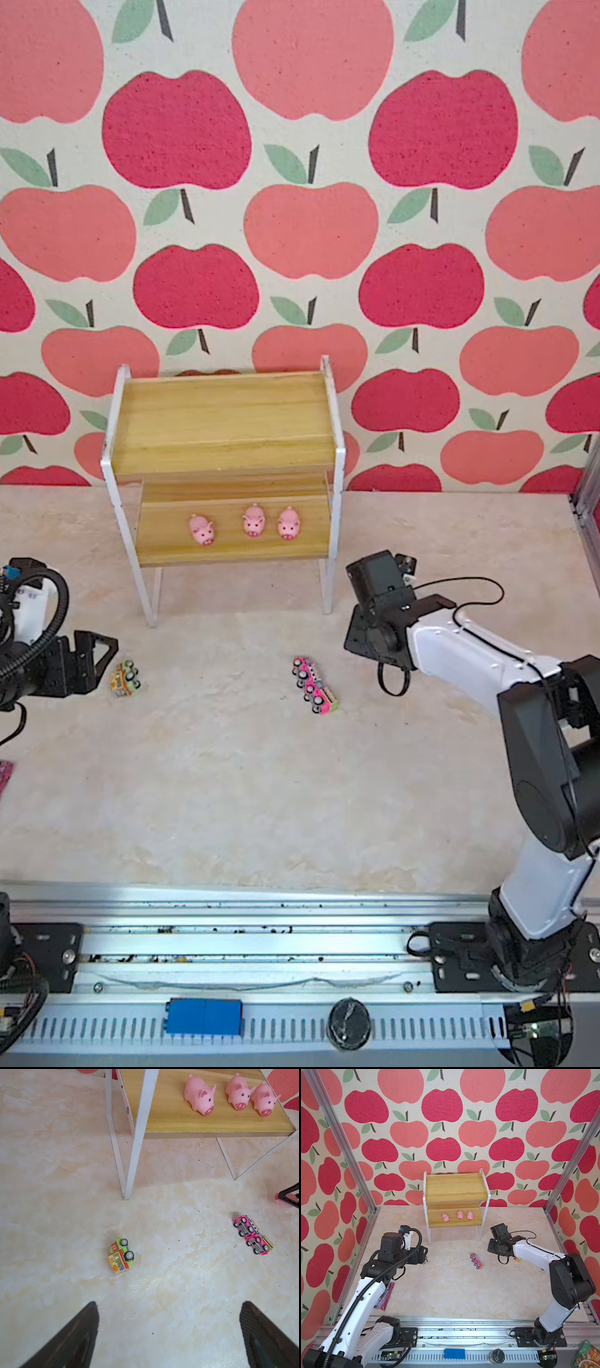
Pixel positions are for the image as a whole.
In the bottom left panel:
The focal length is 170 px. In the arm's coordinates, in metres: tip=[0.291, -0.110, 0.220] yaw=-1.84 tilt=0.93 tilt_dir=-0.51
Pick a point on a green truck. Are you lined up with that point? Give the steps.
Green truck: at (121, 1256)
Going straight down, the gripper lands at: (132, 1300)
Gap right in the picture ≈ -0.024 m
Gap up in the picture ≈ 0.059 m
Picture right, in the arm's axes = (cos(yaw), sin(yaw)) = (cos(-1.84), sin(-1.84)) = (-0.266, -0.964)
Picture up, in the arm's axes = (-sin(yaw), cos(yaw)) = (0.964, -0.266)
Move = gap right × picture right + gap up × picture up = -0.024 × (-0.266, -0.964) + 0.059 × (0.964, -0.266) = (0.063, 0.007) m
Target = tip + move = (0.291, -0.110) + (0.063, 0.007) = (0.354, -0.103) m
Length of the move = √(0.063² + 0.007²) = 0.063 m
Lined up (within 0.02 m)? 0.063 ≥ 0.02, so no
